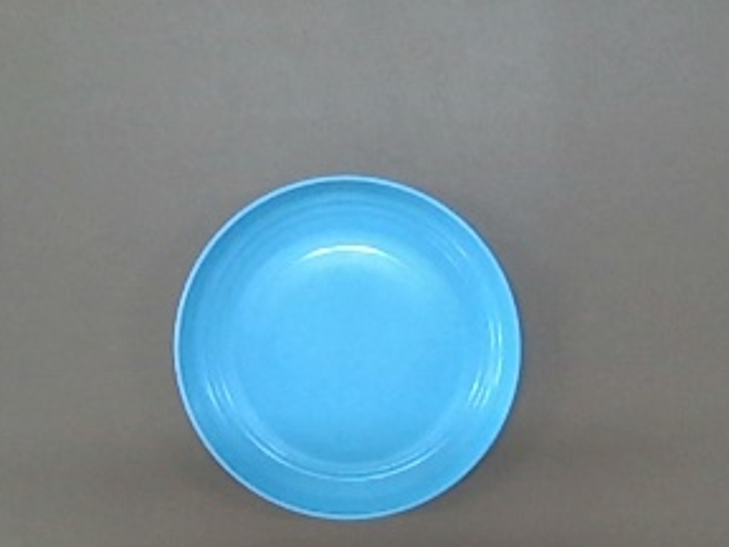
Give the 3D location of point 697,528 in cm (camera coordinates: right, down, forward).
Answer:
(20.3, 15.5, 58.2)

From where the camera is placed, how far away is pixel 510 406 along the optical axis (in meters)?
0.554

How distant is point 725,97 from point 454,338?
0.207 metres

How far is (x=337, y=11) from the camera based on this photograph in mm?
572

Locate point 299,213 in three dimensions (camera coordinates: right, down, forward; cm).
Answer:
(-3.7, -3.3, 56.7)

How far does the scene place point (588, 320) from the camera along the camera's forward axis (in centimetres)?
57.8

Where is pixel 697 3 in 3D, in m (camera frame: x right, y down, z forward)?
(0.189, -0.152, 0.567)

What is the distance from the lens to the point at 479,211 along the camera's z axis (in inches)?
22.68

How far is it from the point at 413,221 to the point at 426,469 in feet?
0.472

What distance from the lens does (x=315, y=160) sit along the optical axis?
0.577 metres

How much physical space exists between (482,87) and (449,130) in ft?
0.100

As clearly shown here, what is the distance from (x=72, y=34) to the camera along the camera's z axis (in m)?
0.576

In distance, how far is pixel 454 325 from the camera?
571mm

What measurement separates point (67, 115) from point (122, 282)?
0.331 feet

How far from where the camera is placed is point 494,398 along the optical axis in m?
0.561

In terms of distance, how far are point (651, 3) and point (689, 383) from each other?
0.220m

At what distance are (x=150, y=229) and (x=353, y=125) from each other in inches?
5.22

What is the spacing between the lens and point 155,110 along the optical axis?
0.577 metres
